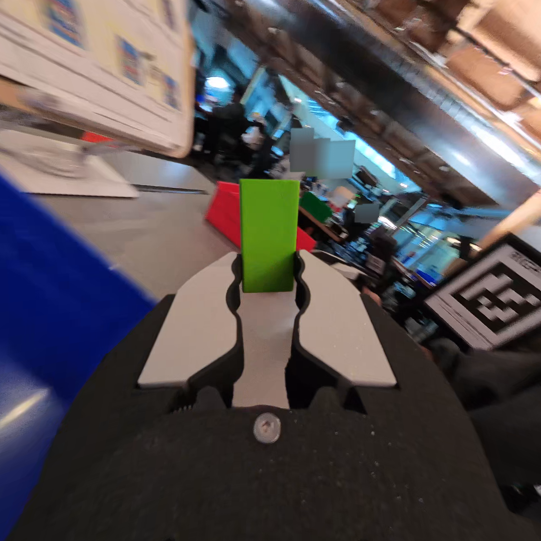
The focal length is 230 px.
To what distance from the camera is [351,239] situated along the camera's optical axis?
3559 mm

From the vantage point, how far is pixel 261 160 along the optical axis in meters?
2.397

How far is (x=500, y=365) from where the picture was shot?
401 mm

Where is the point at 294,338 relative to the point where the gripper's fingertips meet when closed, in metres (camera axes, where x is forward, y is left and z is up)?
(-0.069, -0.009, -0.032)

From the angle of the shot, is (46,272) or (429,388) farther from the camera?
(46,272)

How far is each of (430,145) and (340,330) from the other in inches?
189.64

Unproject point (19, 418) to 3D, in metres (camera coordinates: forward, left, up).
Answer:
(0.154, 0.171, -0.101)

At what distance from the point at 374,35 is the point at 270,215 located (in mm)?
4288

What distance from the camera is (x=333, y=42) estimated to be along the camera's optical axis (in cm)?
343.4

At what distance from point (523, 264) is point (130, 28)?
0.981m

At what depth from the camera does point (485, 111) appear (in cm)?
288.1

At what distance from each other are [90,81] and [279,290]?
1.196 feet

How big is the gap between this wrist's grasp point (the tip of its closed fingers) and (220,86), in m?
4.957

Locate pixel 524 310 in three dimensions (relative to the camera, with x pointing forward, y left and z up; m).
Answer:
(0.613, -0.685, -0.108)

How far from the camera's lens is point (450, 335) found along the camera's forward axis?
2.308ft

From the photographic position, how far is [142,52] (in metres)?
0.337

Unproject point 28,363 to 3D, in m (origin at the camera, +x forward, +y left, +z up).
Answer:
(0.177, 0.190, -0.073)

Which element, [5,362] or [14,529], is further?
[5,362]

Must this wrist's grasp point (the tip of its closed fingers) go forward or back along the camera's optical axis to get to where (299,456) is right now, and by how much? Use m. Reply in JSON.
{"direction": "back", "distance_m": 0.098}

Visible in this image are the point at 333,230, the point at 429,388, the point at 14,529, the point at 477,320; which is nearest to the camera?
the point at 14,529

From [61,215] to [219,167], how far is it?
4.292 metres

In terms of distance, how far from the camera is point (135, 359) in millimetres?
67

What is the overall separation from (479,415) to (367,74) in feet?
15.126

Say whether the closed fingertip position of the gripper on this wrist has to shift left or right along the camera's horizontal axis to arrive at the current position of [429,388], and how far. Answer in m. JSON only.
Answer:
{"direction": "right", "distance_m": 0.043}

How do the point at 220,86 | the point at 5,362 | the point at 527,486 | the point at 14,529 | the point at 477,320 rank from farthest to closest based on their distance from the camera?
the point at 220,86 → the point at 477,320 → the point at 527,486 → the point at 5,362 → the point at 14,529

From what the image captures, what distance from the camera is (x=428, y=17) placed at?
289.2cm
